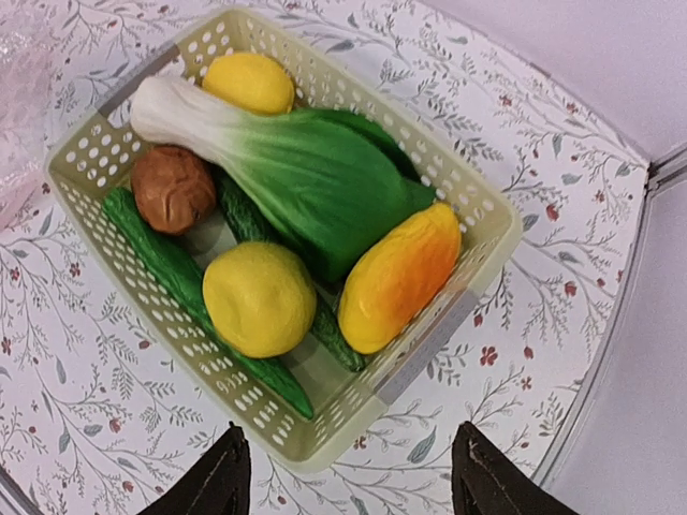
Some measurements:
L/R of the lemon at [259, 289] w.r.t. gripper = Left.
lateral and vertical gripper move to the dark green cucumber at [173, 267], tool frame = Left: 12.6 centimetres, down: 2.7 centimetres.
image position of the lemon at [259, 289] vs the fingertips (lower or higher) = Higher.
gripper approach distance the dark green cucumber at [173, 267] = 15.8 centimetres.
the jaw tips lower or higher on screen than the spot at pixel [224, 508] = Higher.
